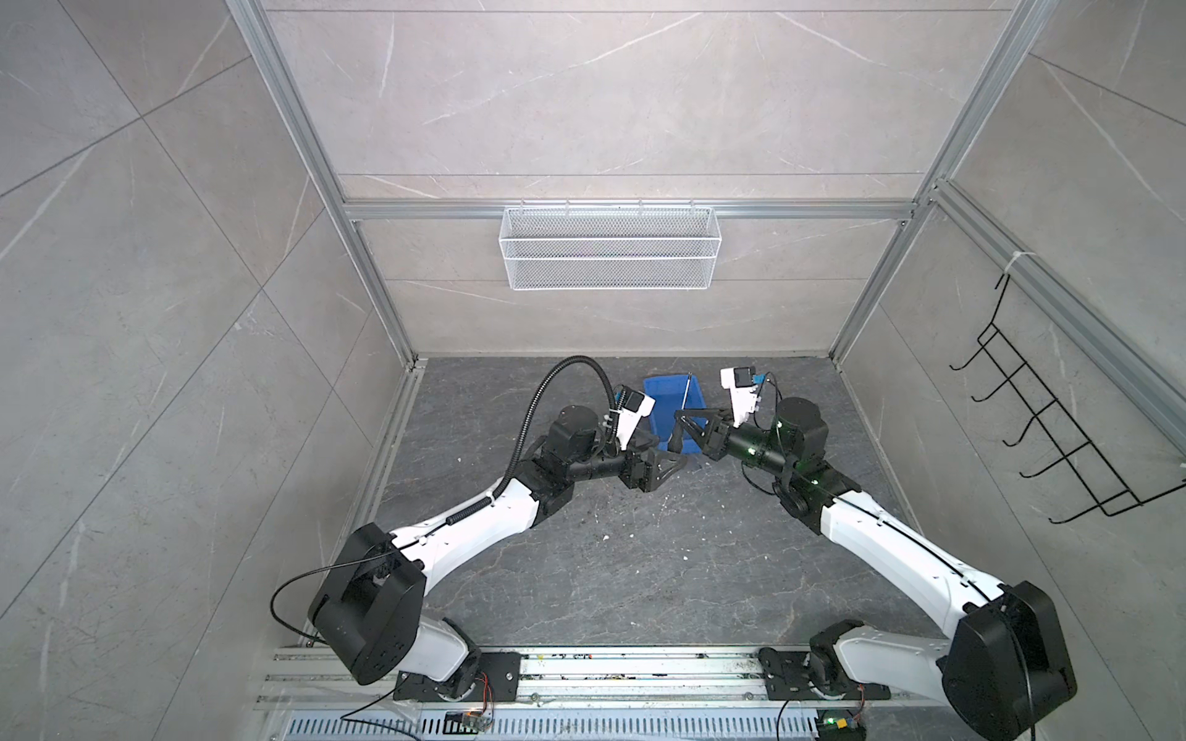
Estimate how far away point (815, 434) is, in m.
0.585
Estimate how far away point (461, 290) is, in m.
1.113
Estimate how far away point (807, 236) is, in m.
1.005
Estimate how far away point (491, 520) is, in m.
0.530
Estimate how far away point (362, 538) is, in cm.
45.2
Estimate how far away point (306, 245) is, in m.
0.849
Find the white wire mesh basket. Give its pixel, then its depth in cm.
(676, 251), 90.5 cm
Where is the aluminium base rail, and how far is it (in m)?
(524, 691), 0.738 m
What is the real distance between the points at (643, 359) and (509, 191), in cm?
54.3
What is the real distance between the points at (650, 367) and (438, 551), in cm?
83.9
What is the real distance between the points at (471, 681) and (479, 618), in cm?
13.7
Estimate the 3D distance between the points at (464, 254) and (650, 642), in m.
0.889
